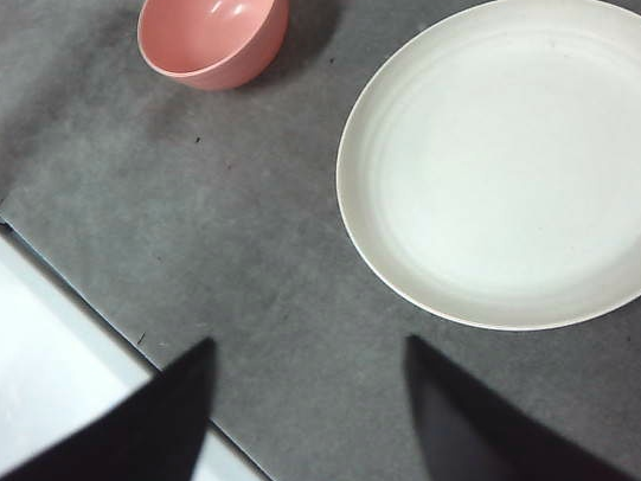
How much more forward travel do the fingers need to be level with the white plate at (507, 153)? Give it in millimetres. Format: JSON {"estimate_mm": 213}
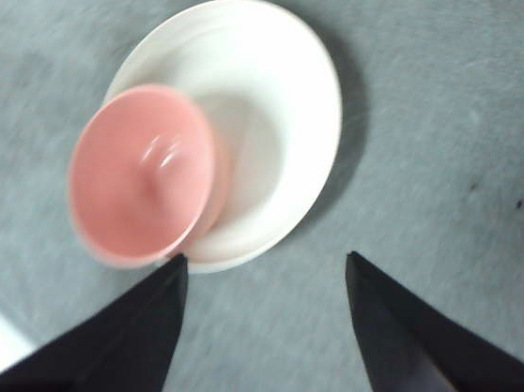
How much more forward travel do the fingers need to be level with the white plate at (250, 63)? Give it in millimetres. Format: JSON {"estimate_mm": 226}
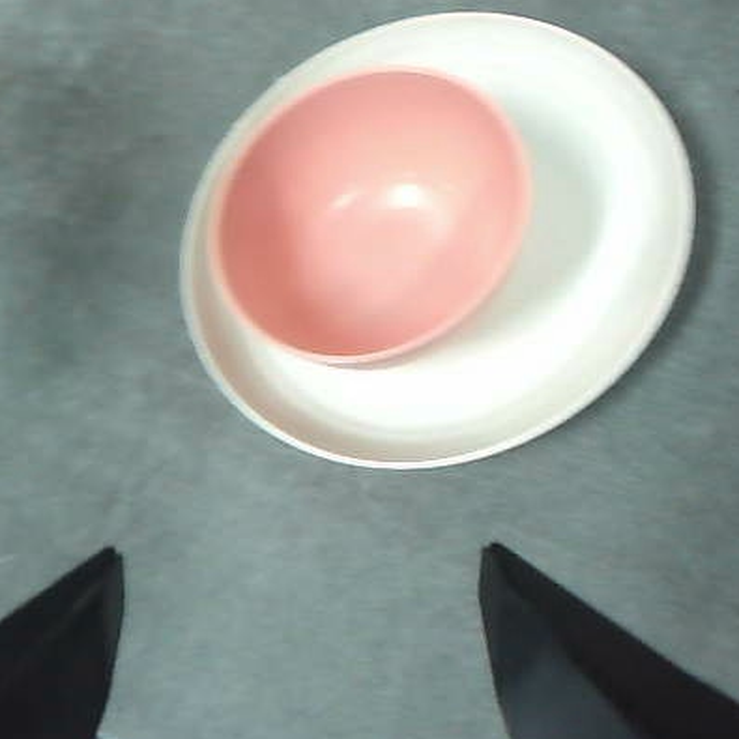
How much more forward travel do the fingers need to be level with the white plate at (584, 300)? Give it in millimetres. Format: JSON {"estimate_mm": 215}
